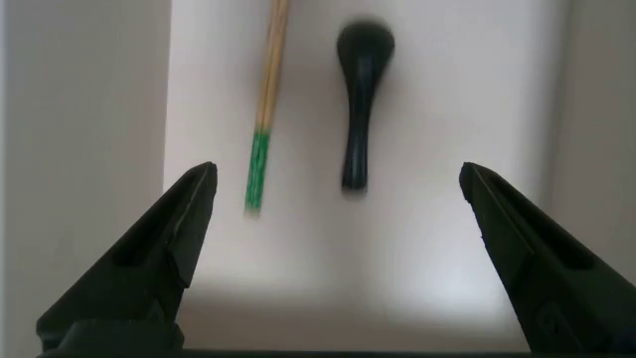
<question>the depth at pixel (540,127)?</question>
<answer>Roughly 26.0 cm.</answer>
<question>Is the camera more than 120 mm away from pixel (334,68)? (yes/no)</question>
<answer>yes</answer>
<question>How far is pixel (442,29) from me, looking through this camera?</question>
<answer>Roughly 26.4 cm.</answer>
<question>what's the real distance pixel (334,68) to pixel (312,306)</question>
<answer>Roughly 20.9 cm.</answer>
